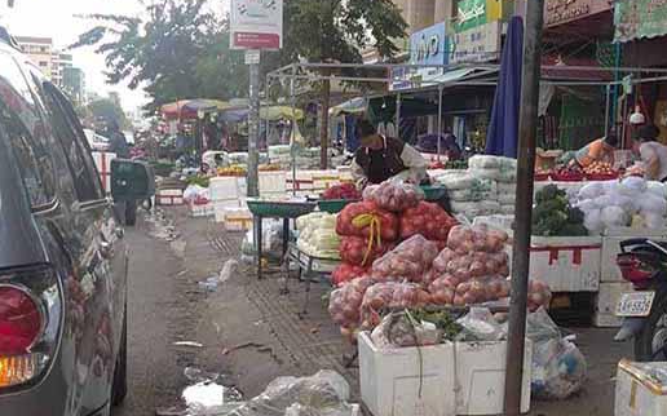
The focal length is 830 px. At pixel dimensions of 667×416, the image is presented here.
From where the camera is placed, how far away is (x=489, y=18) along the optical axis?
17.3 metres

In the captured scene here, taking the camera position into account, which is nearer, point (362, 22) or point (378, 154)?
point (378, 154)

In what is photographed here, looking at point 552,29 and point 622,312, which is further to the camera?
point 552,29

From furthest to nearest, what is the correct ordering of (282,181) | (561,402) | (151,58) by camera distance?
1. (151,58)
2. (282,181)
3. (561,402)

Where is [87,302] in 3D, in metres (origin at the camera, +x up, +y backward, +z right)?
(-0.29, -2.48, -0.74)

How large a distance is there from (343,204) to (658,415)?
4.88 m

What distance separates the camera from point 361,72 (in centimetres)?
1985

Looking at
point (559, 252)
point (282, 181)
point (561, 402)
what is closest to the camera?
point (561, 402)

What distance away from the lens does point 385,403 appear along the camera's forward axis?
472cm

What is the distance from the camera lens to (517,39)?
24.1 ft

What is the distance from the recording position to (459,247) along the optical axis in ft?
20.7

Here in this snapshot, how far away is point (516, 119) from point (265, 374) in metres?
3.50

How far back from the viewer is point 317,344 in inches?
265

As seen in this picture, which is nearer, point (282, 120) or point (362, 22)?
point (362, 22)

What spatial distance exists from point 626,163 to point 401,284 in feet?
21.5

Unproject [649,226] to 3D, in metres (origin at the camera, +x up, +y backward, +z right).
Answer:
(-0.16, -7.19, 2.73)

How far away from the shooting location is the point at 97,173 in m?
4.80

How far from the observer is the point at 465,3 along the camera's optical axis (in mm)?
18690

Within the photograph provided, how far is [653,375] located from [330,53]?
44.2 feet

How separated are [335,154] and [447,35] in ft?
17.9

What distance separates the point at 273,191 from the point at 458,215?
5.91 m

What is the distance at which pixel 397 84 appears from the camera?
18697 millimetres

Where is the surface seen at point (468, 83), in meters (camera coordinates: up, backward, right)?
(2.26, -15.13, 2.45)
